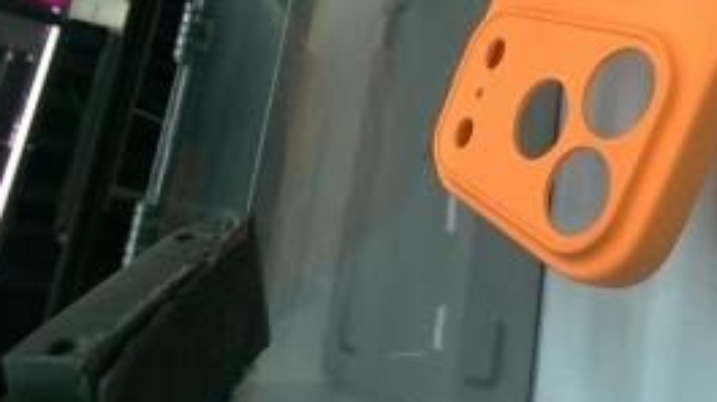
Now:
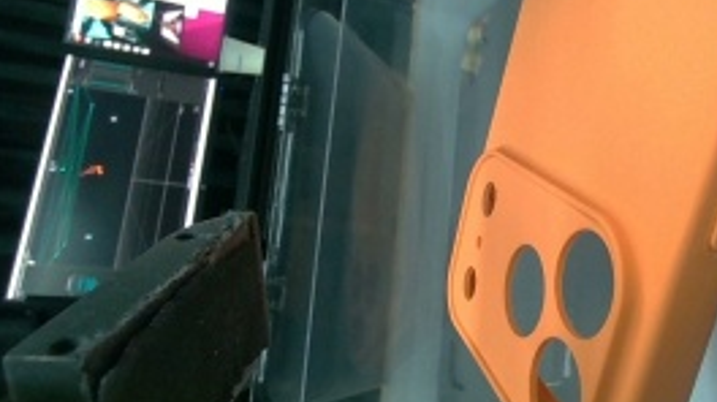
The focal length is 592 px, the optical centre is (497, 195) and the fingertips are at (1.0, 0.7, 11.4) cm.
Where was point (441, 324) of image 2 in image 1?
[332, 286]
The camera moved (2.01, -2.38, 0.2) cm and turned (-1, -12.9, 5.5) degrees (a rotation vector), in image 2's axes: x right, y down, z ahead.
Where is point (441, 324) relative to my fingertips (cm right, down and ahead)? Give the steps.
Match in image 1: (332, 286)
Lens distortion: small
Without the rotation = (332, 286) rotated by (1, 12.9, -5.5) degrees = (478, 281)
Disparity in y = 281 - 324 = -43 px
Pixels from centre = 281 - 195 = 86 px
Depth = (focal length * move down - pixels from centre * move ahead) / disparity = (592 * (-2.38) - 86 * 0.2) / (-43) = (-1408.96 - 17.2) / (-43) = -1426.16 / (-43) = 33.2 cm
Right of the camera = (x - centre x) * depth / focal length = (441 - 497) * 33.2 / 592 = -3.1 cm
Down from the camera = (y - centre y) * depth / focal length = (324 - 195) * 33.2 / 592 = 7.2 cm
Offset = (right, down, depth) - fingertips = (-3.1, 7.2, 33.2) - (1.0, 0.7, 11.4) = (-4.1, 6.5, 21.8) cm
Between the fingers? no
